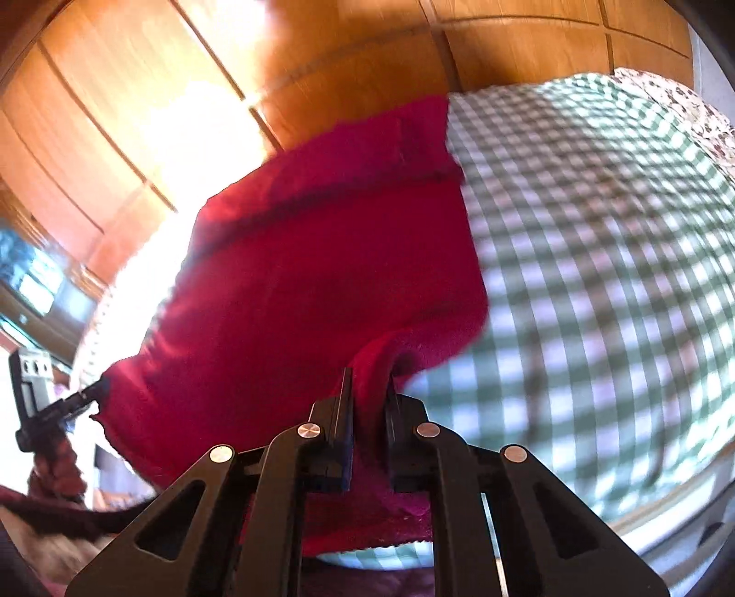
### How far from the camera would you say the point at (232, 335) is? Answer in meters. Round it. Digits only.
0.26

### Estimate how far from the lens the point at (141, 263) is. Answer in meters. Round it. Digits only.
0.62

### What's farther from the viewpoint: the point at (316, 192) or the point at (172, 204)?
point at (172, 204)

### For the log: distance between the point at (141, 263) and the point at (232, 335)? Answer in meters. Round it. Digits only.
0.64

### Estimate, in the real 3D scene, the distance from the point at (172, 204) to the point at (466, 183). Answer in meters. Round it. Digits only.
0.79

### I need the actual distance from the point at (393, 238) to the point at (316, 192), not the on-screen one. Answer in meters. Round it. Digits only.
0.13

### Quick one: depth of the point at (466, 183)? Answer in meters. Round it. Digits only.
0.26

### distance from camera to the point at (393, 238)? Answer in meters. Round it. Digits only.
0.24

